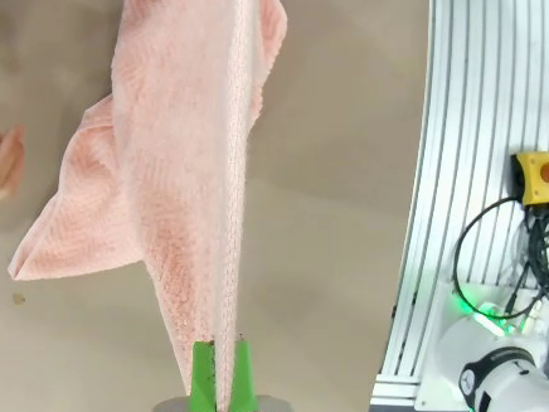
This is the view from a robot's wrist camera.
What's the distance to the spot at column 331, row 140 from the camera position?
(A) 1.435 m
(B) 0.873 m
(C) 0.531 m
C
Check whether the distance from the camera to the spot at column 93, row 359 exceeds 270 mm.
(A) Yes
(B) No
A
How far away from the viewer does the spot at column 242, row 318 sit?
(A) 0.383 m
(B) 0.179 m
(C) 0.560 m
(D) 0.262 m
C
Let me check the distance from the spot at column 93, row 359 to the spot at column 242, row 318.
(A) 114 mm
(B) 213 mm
B
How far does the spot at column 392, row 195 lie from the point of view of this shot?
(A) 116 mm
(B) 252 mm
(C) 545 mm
C
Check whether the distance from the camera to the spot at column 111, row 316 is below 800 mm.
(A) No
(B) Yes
B
